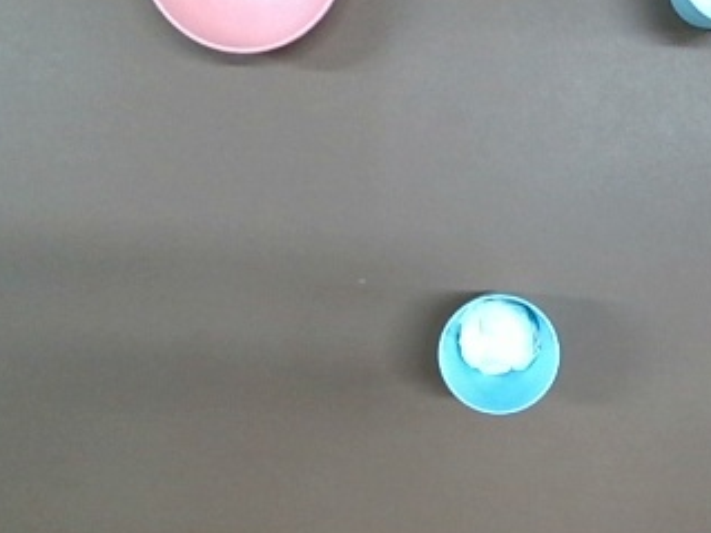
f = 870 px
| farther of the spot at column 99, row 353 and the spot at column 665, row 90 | the spot at column 99, row 353 |
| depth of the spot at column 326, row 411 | 64.8 cm |
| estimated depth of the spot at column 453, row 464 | 63.8 cm |
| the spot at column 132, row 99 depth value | 64.0 cm |
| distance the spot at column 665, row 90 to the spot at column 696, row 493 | 29.7 cm |
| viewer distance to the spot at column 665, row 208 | 58.7 cm |
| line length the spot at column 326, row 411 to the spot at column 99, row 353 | 17.1 cm |
